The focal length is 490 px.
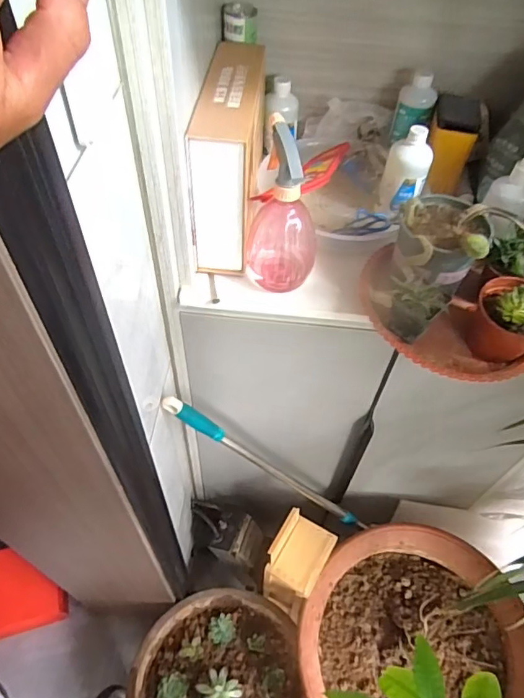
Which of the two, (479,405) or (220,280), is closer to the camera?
(220,280)

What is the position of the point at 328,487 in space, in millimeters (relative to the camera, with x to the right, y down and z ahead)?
(142, 297, 1042)

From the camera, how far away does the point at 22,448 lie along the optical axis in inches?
18.53

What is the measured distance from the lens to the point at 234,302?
2.054 feet

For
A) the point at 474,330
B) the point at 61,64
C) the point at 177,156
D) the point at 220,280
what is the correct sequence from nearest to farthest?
the point at 61,64, the point at 177,156, the point at 474,330, the point at 220,280

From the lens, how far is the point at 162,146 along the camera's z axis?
48.5cm

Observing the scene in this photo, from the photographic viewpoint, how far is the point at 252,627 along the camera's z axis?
1005 millimetres

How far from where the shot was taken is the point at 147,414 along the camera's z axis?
24.67 inches

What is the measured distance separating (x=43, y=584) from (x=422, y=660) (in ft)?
2.957

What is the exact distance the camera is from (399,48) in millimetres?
733

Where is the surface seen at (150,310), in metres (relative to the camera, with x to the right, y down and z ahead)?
(-0.135, -0.047, 0.591)

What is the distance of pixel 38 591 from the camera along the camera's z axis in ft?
3.655

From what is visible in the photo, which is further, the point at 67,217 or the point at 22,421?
the point at 22,421

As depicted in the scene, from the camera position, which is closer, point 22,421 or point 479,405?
point 22,421

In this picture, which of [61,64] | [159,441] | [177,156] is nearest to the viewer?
[61,64]

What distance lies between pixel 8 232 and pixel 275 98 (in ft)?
1.938

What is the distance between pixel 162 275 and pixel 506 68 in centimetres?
58.5

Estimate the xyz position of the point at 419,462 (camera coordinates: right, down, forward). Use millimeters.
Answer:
(302, 218, 935)

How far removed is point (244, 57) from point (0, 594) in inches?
44.88

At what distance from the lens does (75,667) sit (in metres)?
1.136

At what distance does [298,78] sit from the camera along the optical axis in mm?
765

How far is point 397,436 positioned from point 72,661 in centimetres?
93.9

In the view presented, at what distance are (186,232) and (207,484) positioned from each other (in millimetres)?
689
